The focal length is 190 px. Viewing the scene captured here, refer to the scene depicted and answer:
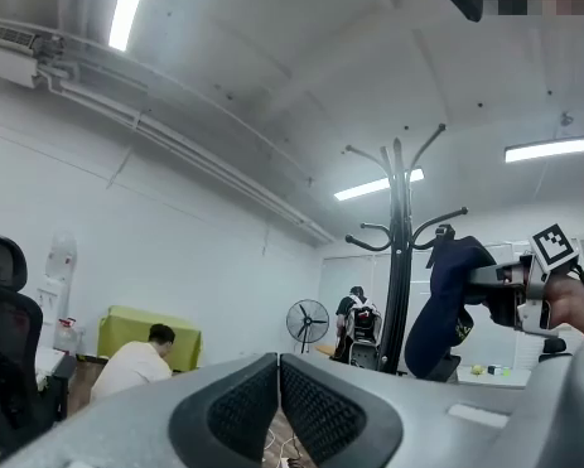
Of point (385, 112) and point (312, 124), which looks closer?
point (385, 112)

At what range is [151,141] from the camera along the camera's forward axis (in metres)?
2.283

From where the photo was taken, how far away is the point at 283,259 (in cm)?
361.4

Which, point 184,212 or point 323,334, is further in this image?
point 323,334

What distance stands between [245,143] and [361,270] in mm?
2973

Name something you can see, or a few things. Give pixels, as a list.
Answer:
- cap [449, 309]

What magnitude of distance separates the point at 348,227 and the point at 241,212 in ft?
7.530

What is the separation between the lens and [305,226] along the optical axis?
12.065 feet

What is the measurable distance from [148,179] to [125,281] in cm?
139.1

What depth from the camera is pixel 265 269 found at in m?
3.281

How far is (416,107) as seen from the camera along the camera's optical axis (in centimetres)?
220.9

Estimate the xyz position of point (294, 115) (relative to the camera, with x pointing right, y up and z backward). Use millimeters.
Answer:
(58, 1842, -2777)

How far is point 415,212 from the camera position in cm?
328.8

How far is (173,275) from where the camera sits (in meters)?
2.198

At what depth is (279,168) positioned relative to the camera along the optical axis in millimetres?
3355

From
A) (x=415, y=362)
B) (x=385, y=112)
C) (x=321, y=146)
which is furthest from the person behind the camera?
(x=321, y=146)

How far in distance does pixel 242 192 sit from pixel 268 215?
81.4cm

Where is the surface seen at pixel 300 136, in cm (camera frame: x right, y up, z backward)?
(16.2, 165.8, -313.6)
